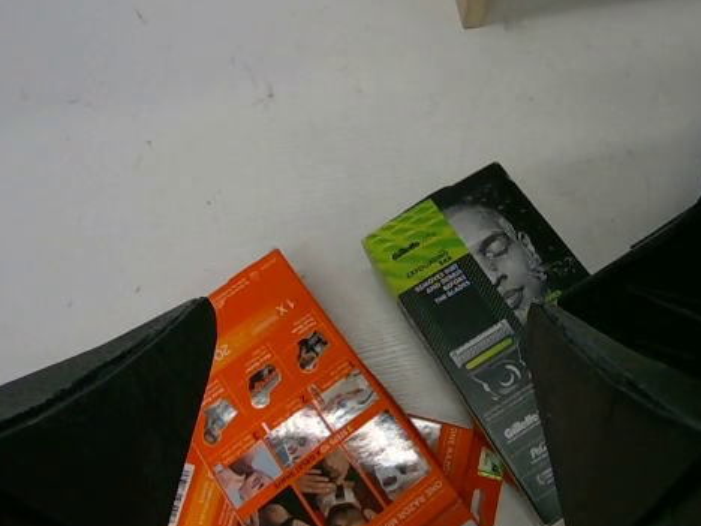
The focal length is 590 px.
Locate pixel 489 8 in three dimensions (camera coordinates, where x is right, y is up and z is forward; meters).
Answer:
(0.109, 0.200, 0.448)

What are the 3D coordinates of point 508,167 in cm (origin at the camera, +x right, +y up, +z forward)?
(11.2, 6.8, 40.8)

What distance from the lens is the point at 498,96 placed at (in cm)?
42.5

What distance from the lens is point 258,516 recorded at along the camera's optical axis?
1.022ft

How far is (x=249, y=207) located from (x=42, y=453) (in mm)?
347

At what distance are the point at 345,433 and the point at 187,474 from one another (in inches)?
4.19

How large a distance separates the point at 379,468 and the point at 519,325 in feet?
0.345

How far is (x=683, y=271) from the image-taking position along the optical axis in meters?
0.193

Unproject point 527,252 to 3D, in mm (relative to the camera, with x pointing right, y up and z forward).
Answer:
(100, 6, 325)

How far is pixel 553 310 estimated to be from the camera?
0.435ft

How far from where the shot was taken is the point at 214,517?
342 millimetres

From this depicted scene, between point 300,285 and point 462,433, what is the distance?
0.127 metres

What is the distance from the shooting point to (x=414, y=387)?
37.1cm

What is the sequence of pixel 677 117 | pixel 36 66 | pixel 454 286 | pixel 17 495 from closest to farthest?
1. pixel 17 495
2. pixel 454 286
3. pixel 677 117
4. pixel 36 66

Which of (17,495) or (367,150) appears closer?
(17,495)

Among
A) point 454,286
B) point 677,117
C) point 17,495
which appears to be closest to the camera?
point 17,495

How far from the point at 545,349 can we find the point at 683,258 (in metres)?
0.094

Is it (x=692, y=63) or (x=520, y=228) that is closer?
(x=520, y=228)

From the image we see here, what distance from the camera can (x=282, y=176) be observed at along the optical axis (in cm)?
42.4

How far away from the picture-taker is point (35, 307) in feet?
1.355

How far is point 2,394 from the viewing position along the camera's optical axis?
0.296 feet

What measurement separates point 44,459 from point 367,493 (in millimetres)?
253

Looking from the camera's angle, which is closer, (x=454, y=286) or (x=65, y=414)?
(x=65, y=414)
